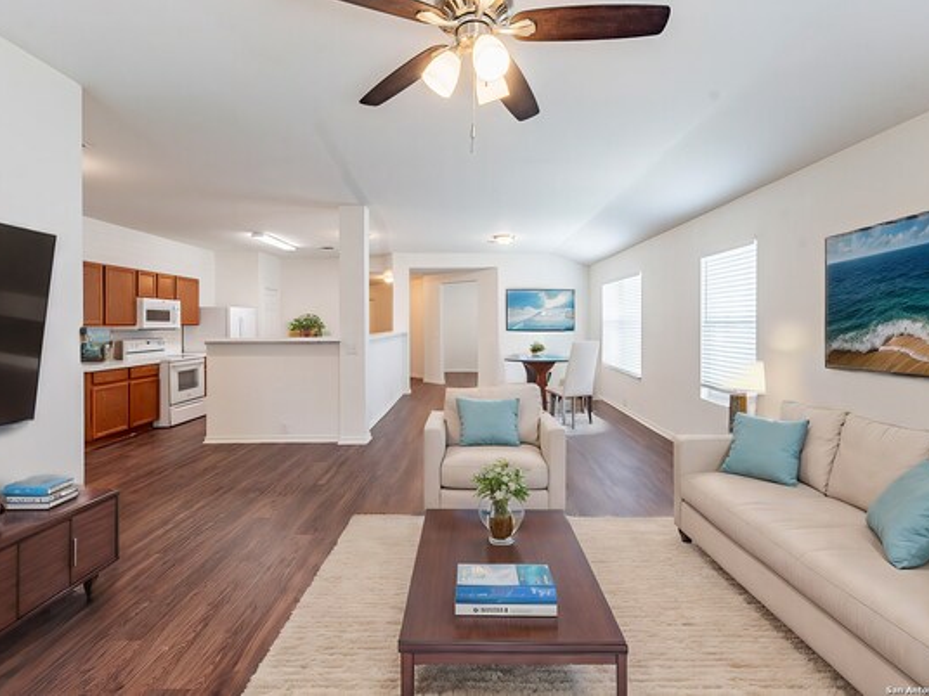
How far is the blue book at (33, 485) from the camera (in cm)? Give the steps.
Endpoints: (3, 488), (73, 483)
Actual span ≈ 30.9 cm
Apparent span = √((73 − 3)² + (488 − 483)²) = 70 px
Focal length ≈ 510 px
Distance from the camera = focal length × actual span / apparent span = 510 × 30.9 / 70 = 225.1 cm
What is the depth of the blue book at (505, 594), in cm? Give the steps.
Endpoints: (455, 594), (556, 594)
Actual span ≈ 34.3 cm
Apparent span = 556 − 455 = 101 px
Distance from the camera = focal length × actual span / apparent span = 510 × 34.3 / 101 = 173.2 cm
